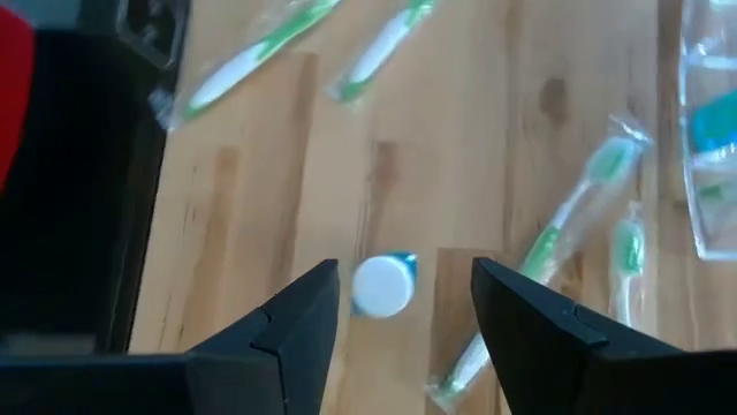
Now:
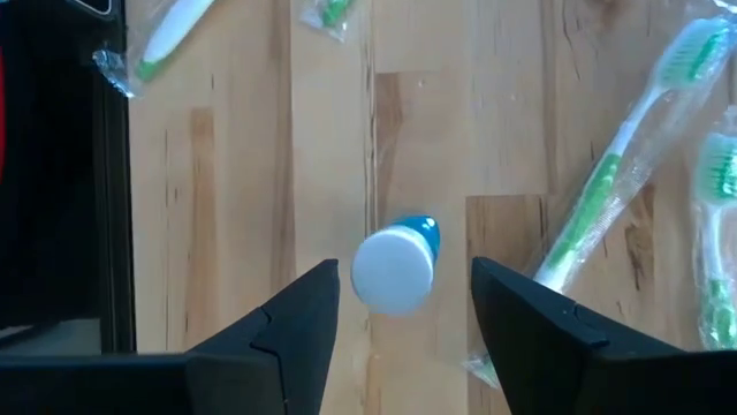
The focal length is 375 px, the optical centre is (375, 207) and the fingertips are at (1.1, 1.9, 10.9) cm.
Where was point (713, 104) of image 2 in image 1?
[623, 198]
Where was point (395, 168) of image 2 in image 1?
[383, 220]
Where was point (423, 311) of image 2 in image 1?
[393, 338]
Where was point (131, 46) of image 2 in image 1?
[181, 93]
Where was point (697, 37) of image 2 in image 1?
[613, 149]
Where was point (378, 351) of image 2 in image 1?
[351, 370]
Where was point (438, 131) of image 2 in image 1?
[421, 193]
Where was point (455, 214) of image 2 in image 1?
[429, 259]
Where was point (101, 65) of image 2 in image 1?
[155, 103]
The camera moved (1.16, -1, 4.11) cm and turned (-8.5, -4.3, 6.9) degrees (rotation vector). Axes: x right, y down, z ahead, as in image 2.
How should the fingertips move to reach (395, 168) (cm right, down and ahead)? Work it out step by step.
Match in image 1: (383, 220)
Lens distortion: small
Corrected for the turn = (383, 220) rotated by (8.5, 4.3, -6.9) degrees = (410, 161)
Shift in x = 410 − 395 = 15 px
Pixels from centre = 410 − 375 = 35 px
Depth = (focal length × move right − pixels from centre × move ahead) / shift = (375 × 1.16 − 35 × 4.11) / 15 = (435 − 143.85) / 15 = 291.15 / 15 = 19.4 cm
Right of the camera = (x − centre x) × depth / focal length = (395 − 375) × 19.4 / 375 = 1.0 cm
Down from the camera = (y − centre y) × depth / focal length = (168 − 207) × 19.4 / 375 = -2.0 cm
Offset = (right, down, depth) − fingertips = (1.0, -2.0, 19.4) − (1.1, 1.9, 10.9) = (-0.1, -3.9, 8.5) cm
Would closing now pinch that exact spot? no
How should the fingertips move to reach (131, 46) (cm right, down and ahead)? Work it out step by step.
Match in image 1: (181, 93)
Lens distortion: small
Corrected for the turn = (181, 93) rotated by (8.5, 4.3, -6.9) degrees = (191, 58)
Shift in x = 191 − 131 = 60 px
Pixels from centre = 191 − 375 = -184 px
Depth = (focal length × move right − pixels from centre × move ahead) / shift = (375 × 1.16 − (-184) × 4.11) / 60 = (435 − (-756.24)) / 60 = 1191.24 / 60 = 19.9 cm
Right of the camera ≈ -13.2 cm
Down from the camera ≈ -8.6 cm
Offset = (right, down, depth) − fingertips = (-13.2, -8.6, 19.9) − (1.1, 1.9, 10.9) = (-14.3, -10.5, 9.0) cm
Would closing now pinch that exact spot? no
